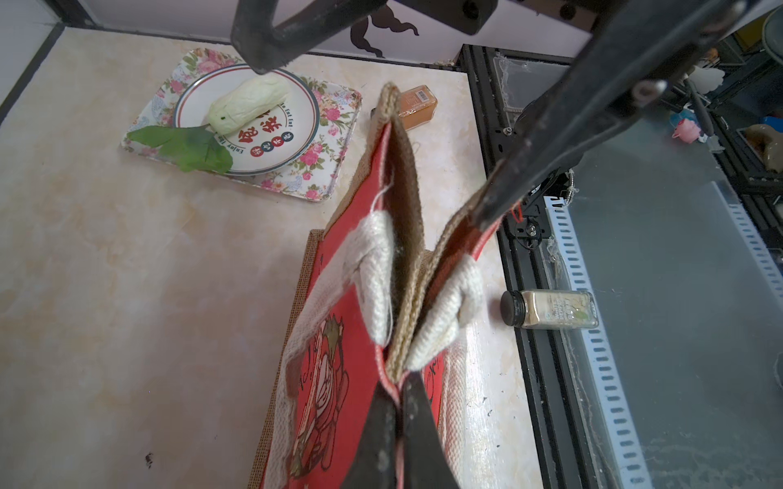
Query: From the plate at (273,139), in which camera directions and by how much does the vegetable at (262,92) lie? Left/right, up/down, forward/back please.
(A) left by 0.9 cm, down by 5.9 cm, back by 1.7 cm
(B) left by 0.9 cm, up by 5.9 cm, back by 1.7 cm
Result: (B)
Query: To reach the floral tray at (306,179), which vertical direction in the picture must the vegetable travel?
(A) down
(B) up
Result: (A)
